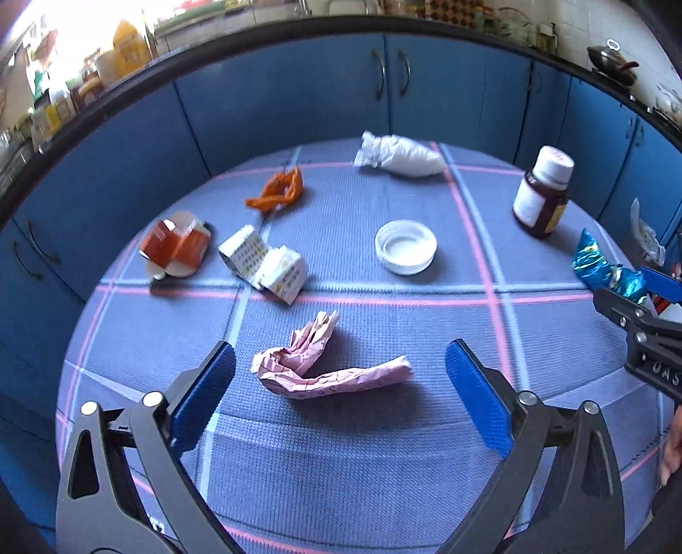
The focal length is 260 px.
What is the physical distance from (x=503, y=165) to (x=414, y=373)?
257mm

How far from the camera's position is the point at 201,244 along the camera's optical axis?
0.633 feet

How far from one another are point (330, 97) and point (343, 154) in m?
0.209

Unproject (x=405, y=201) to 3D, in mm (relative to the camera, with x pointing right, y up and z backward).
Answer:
(55, 61, -212)

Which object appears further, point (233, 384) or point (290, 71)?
point (290, 71)

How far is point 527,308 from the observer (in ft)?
0.458

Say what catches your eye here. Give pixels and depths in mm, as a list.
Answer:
- pink crumpled paper [319,384]: 105 mm

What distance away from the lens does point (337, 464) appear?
0.103m

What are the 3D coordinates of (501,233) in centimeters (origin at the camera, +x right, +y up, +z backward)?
(12.8, 3.2, -18.0)

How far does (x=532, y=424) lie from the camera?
0.165 ft

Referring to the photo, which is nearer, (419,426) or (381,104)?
(419,426)

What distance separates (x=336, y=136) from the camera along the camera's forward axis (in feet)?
1.471

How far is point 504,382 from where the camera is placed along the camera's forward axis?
72 millimetres

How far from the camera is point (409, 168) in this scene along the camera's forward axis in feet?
0.731

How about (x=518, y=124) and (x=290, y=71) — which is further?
(x=518, y=124)

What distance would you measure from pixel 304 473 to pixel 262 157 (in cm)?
31.8

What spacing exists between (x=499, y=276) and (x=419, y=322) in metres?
0.069

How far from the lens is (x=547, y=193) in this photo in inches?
5.62
